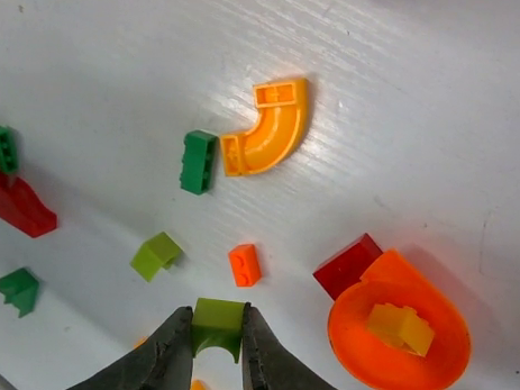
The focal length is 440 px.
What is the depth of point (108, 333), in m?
0.26
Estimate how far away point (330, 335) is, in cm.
16.3
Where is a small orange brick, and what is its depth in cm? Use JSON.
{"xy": [244, 259], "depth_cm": 18.3}
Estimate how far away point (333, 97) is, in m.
0.15
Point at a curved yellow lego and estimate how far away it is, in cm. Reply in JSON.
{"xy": [249, 152], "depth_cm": 16.3}
